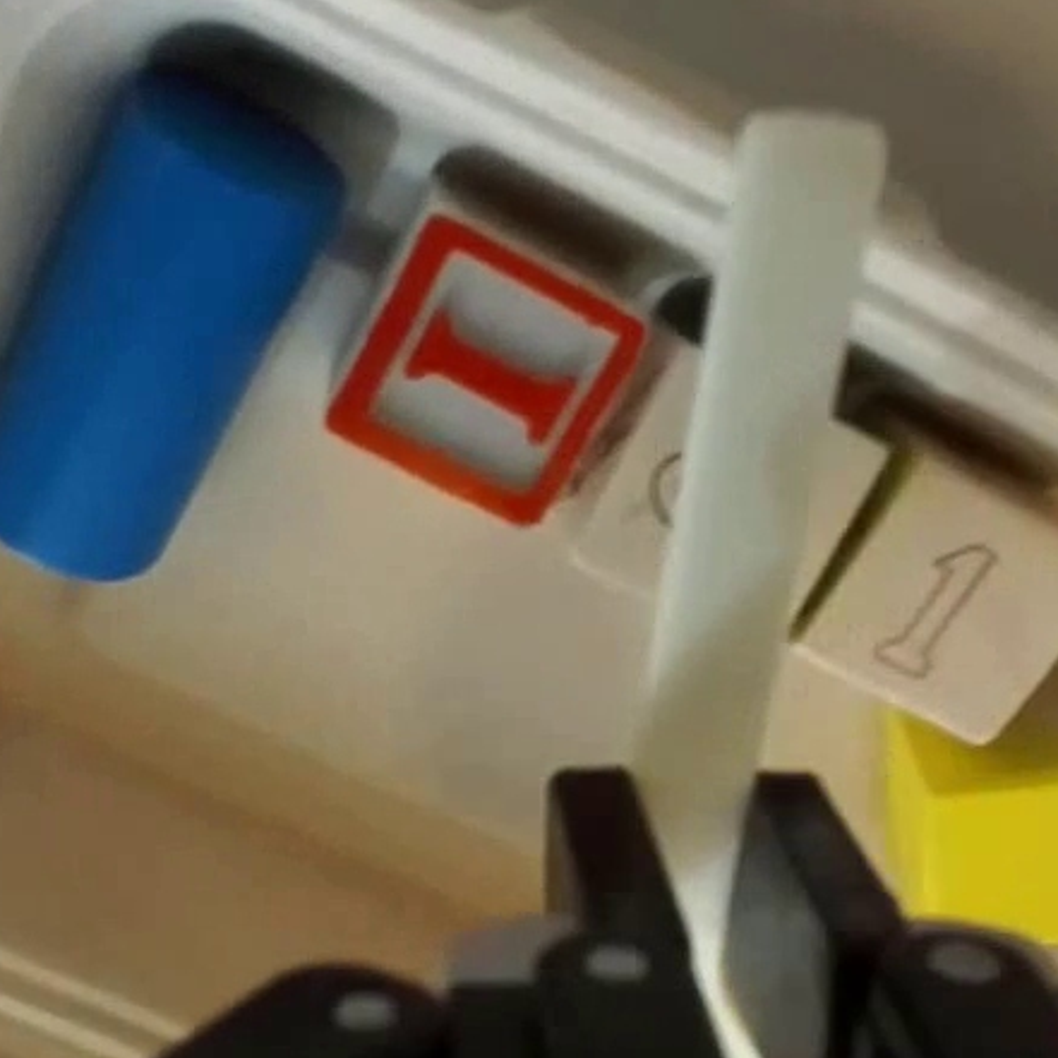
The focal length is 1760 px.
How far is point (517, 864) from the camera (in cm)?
29.1
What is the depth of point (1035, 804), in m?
0.237
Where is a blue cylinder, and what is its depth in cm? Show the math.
Location: (193, 231)
Endpoints: (27, 557), (253, 105)
Size in the image = √((253 − 27)² + (557 − 105)²) = 505 px
Physical size ≈ 6.5 cm
Distance = focal length × physical size ÷ size in the image = 1760 × 6.5 ÷ 505 = 22.7 cm
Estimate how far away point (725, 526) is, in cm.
15.8
